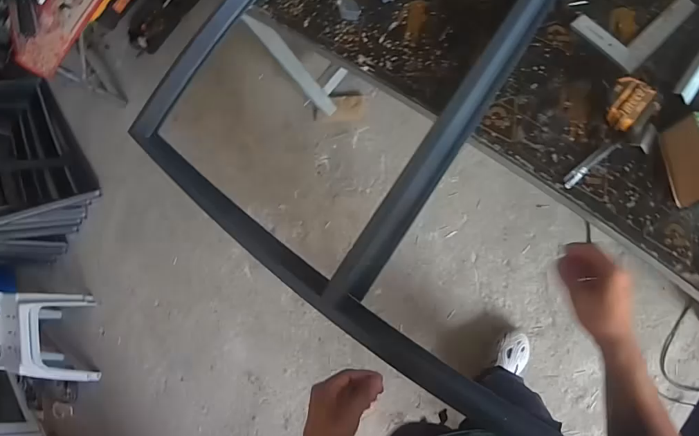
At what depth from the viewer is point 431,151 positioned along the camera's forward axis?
1.949ft

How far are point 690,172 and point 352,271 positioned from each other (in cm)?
52.8

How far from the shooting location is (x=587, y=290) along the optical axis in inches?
16.00

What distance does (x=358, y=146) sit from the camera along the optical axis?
1.50 metres

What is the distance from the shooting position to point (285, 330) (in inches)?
58.05

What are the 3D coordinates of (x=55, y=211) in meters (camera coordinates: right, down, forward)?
(-1.680, -0.001, 2.007)

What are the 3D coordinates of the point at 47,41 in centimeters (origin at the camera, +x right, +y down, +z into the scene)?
(-136.1, -71.9, 140.9)

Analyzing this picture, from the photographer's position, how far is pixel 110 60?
7.113ft

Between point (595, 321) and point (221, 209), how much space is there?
586mm

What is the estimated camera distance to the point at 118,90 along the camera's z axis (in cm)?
201.4

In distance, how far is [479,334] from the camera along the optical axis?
1268mm

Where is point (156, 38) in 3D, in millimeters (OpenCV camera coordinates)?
(-1055, -918, 1960)

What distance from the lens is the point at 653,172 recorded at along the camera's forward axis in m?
0.51

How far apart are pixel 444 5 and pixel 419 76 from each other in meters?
0.16

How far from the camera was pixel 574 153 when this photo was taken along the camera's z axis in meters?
0.56

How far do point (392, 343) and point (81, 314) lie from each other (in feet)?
6.41

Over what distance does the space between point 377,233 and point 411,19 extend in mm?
393
